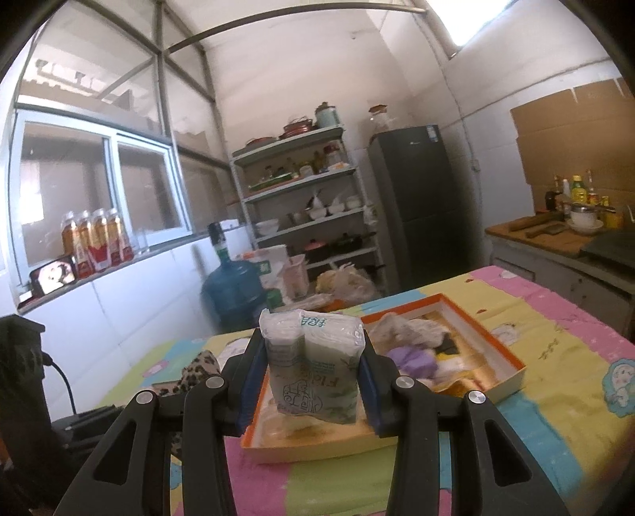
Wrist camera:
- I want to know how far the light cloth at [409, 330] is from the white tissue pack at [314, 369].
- 0.6 feet.
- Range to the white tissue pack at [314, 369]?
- 0.4 feet.
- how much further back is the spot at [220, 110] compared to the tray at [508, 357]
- 6.1 feet.
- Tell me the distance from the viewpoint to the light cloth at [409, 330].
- 0.8 feet.
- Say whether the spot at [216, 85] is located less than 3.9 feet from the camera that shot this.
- No.
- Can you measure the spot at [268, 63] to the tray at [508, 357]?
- 9.7 feet.
